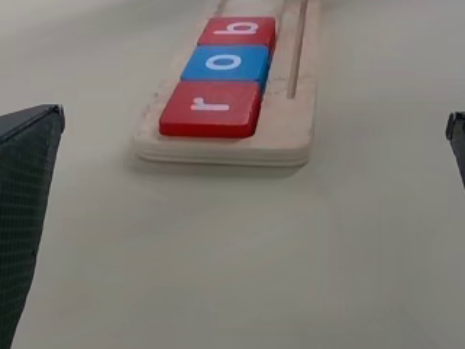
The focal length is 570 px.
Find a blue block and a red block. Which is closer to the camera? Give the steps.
Blue block: at (242, 61), depth: about 22.7 cm
Red block: at (204, 107), depth: about 19.9 cm
Depths: 19.9 < 22.7
Closer: red block
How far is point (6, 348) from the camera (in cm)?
7.5
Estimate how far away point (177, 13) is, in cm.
31.1
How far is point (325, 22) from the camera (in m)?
0.285
